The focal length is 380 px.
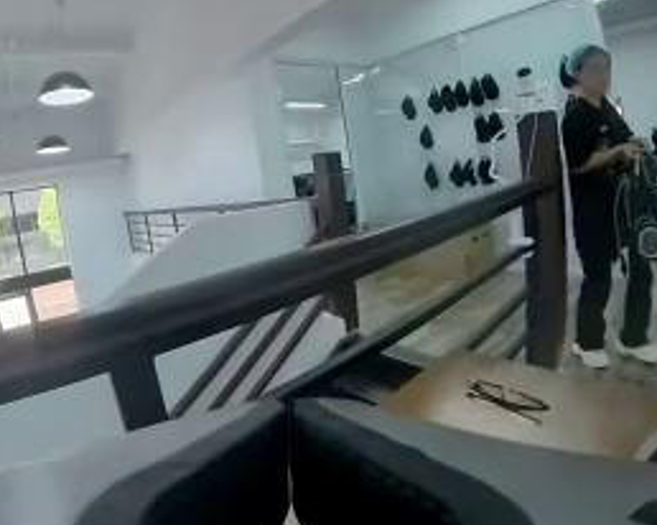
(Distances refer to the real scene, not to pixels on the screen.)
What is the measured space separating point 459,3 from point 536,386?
3656 mm

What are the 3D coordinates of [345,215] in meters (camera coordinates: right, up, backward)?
(0.117, 0.323, -2.637)

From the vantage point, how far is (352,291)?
8.907 feet

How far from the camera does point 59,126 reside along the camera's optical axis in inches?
183.24

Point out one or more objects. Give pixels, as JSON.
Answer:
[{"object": "person", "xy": [599, 202]}]

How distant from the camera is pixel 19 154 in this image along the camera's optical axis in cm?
435.5

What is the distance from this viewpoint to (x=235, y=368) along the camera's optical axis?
87.87 inches

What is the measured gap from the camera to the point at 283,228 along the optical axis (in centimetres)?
249.7

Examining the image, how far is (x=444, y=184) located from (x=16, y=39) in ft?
17.93

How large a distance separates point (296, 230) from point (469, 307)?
1.56m

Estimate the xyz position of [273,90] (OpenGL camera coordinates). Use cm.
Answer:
(-50.1, 163.1, -338.3)

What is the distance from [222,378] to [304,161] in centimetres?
295.4

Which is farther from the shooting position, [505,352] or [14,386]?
[505,352]

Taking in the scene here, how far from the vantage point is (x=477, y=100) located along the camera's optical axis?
11.244 feet

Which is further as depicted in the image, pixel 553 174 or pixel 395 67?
pixel 395 67

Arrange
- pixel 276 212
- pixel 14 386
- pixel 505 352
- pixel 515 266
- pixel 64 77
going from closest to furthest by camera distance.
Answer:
pixel 14 386 < pixel 505 352 < pixel 276 212 < pixel 64 77 < pixel 515 266

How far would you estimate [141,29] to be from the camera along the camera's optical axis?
158.86 inches

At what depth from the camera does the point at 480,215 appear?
107.2 cm
